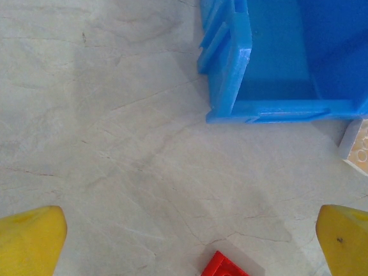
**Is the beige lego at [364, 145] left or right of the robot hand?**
right

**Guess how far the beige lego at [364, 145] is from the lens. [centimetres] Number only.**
27.7

